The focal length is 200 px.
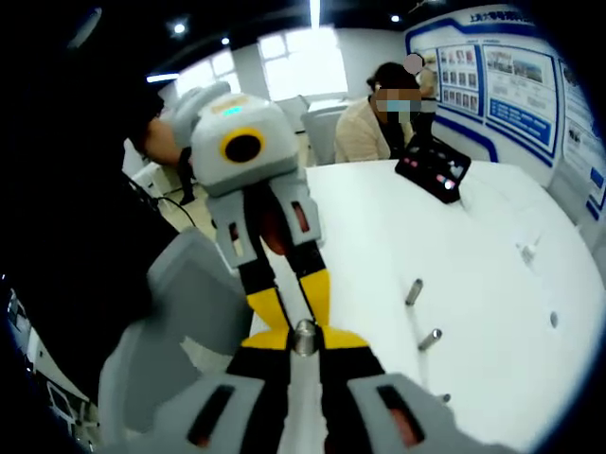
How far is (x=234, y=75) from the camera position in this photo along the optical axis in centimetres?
307.1

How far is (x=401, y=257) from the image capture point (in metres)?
0.331

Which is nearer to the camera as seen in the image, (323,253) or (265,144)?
(265,144)

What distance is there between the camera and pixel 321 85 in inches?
129.62

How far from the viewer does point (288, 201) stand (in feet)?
0.476

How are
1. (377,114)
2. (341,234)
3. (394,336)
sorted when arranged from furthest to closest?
(377,114)
(341,234)
(394,336)

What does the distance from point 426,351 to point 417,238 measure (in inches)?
8.87

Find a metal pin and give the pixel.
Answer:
(303, 335)

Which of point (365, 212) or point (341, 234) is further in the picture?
point (365, 212)

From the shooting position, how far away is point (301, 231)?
139 mm

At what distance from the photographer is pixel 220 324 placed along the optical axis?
0.297 m

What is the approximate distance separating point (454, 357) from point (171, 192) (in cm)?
392.2

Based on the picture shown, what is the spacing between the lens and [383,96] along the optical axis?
21.79 inches

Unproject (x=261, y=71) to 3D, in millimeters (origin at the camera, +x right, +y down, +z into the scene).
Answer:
(-939, -3450, 3079)

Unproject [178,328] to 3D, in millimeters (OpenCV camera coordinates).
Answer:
(-189, 140, 225)

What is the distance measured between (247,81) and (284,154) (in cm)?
464.7

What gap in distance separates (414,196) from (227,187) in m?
0.476

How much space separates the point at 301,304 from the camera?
30.2 cm
